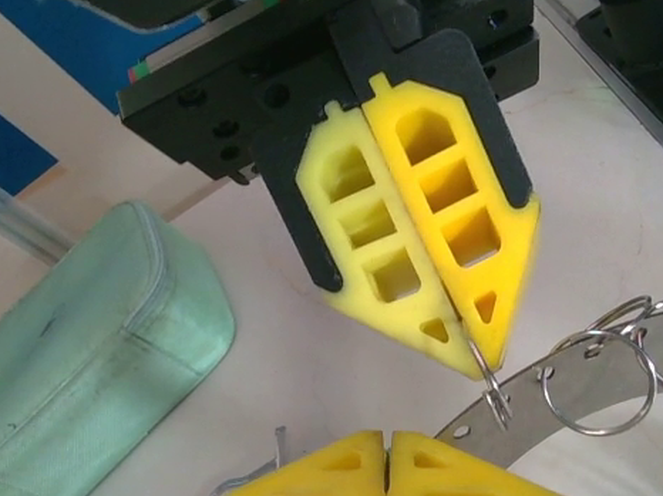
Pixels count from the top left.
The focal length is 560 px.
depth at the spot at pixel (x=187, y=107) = 13.1 cm
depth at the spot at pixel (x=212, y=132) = 14.1 cm
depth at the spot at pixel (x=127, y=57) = 69.9 cm
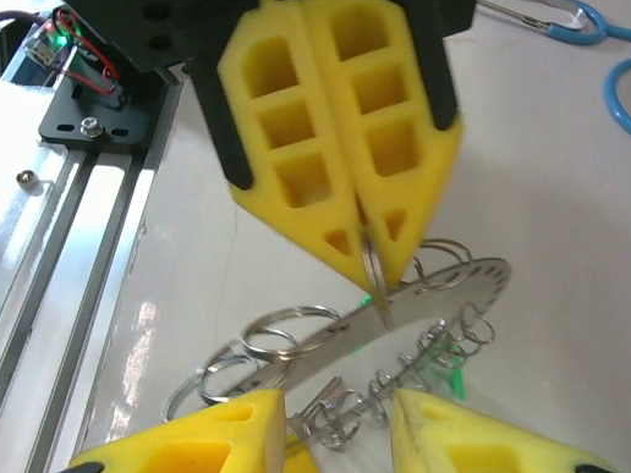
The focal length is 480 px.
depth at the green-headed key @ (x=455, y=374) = 25.2 cm
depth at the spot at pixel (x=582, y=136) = 36.0 cm
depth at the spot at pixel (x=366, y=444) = 23.1 cm
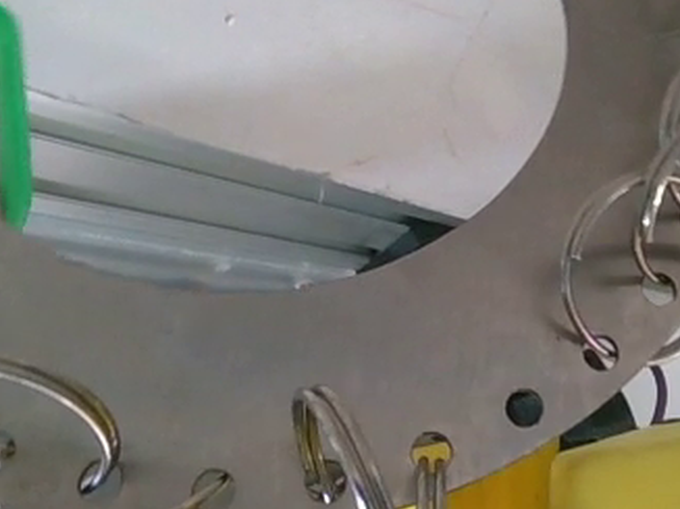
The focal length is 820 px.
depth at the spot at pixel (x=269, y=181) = 35.0 cm
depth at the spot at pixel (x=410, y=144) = 35.7 cm
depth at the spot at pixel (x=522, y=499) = 12.0 cm
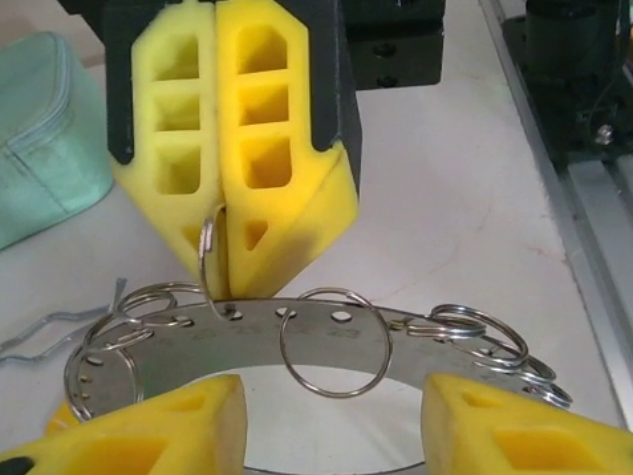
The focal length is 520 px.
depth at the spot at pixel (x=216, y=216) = 10.5 cm
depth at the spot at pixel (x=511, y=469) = 6.3 cm
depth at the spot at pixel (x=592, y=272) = 29.1 cm
